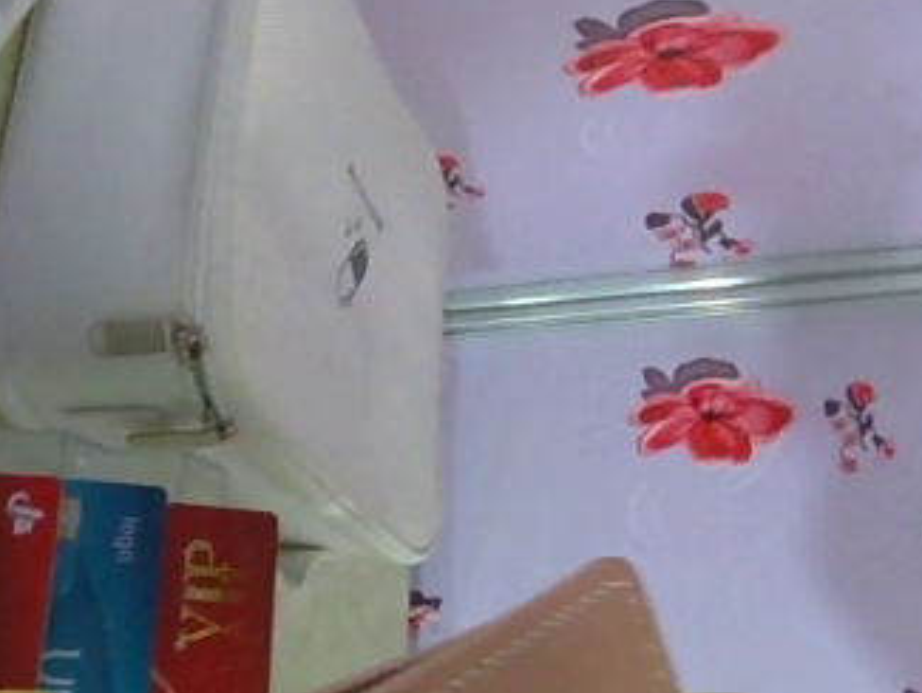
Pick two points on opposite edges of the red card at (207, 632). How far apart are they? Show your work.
Actual span ≈ 3.0 cm
Endpoints: (159, 629), (269, 636)
Apparent span = √((269 − 159)² + (636 − 629)²) = 110 px
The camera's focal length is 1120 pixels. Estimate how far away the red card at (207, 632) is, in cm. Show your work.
Distance from the camera = focal length × actual span ÷ apparent span = 1120 × 3.0 ÷ 110 = 30.5 cm
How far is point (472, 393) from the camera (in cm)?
93.2
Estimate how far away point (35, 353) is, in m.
0.357
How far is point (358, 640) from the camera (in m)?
0.705
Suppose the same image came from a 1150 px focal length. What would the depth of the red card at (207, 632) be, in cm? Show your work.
Distance from the camera = focal length × actual span ÷ apparent span = 1150 × 3.0 ÷ 110 = 31.4 cm
